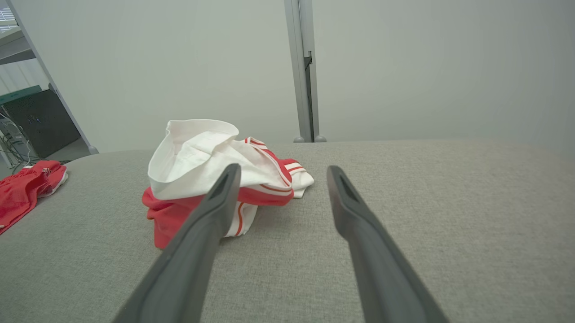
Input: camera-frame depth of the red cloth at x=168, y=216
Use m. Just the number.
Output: 0.193
